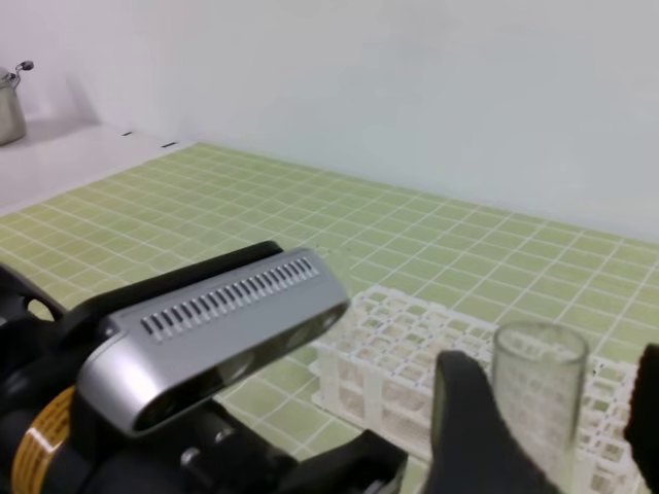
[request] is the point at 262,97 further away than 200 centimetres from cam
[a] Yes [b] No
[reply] b
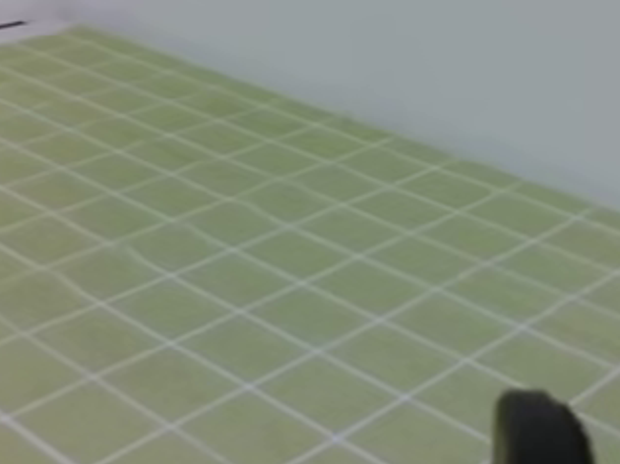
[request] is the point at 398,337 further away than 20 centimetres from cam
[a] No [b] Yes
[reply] b
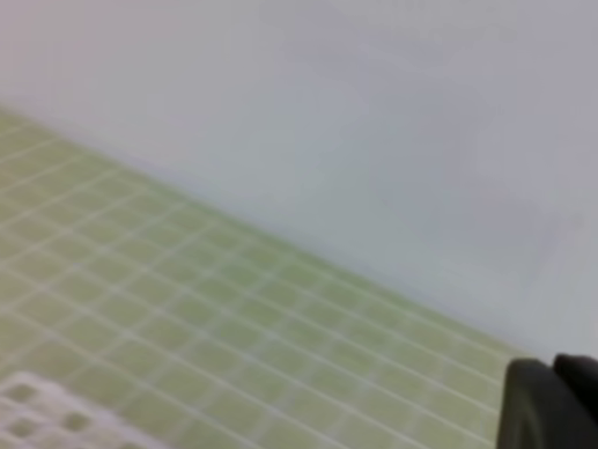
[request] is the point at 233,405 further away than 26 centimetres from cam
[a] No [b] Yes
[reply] b
